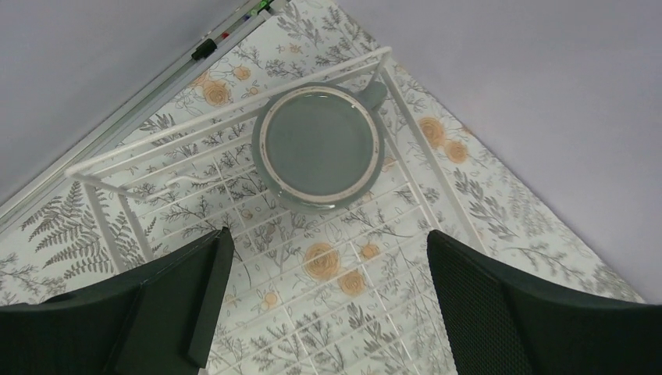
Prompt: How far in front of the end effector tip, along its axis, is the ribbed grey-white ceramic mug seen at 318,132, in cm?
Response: 12 cm.

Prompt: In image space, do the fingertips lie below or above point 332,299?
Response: Above.

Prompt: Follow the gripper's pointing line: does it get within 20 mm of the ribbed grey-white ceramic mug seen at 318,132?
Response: No.

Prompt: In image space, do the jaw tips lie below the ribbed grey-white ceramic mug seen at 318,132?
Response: Yes.

